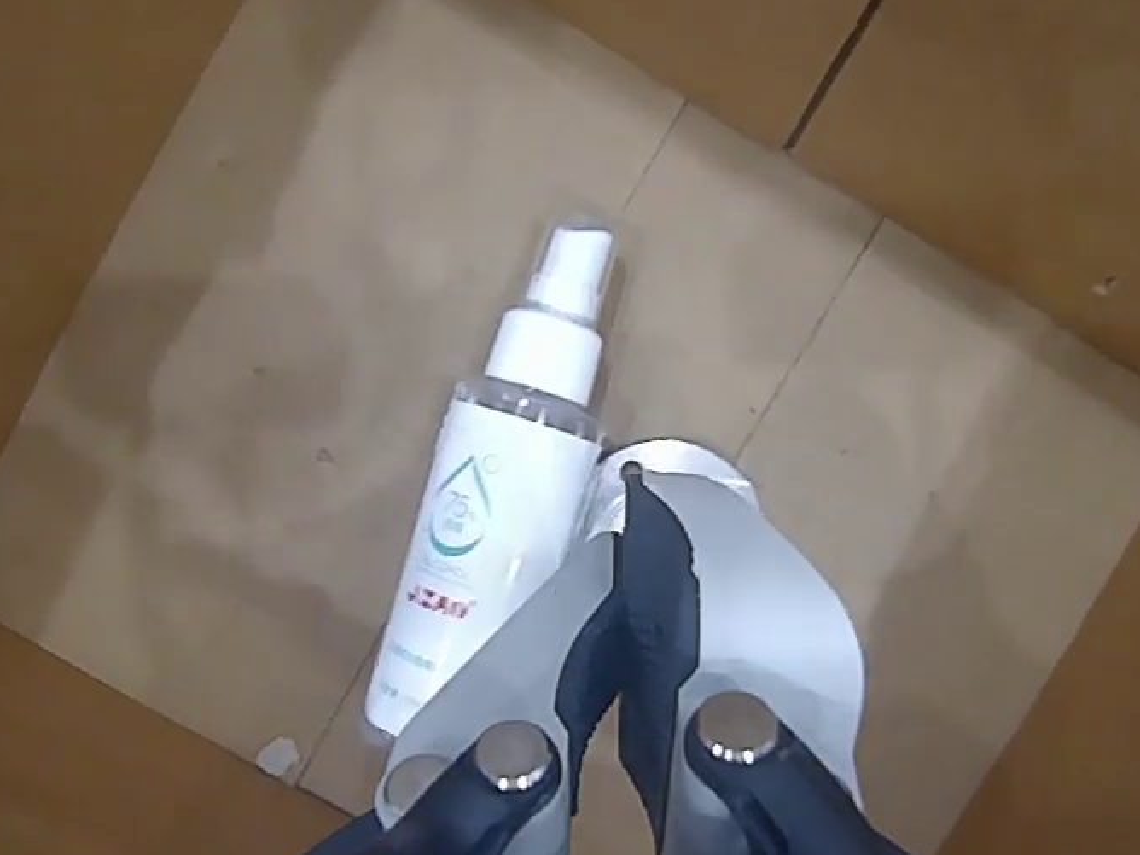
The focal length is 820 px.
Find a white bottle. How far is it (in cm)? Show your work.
Pixel: (517, 441)
Edges: (432, 464), (584, 508)
Span in the image = sqrt((584 - 432)**2 + (508 - 464)**2) = 158 px
Physical span ~ 3.8 cm
Depth = focal length * physical span / span in the image = 820 * 3.8 / 158 = 19.7 cm
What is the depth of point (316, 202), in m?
0.218
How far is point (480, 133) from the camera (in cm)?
21.7
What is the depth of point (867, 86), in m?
0.172
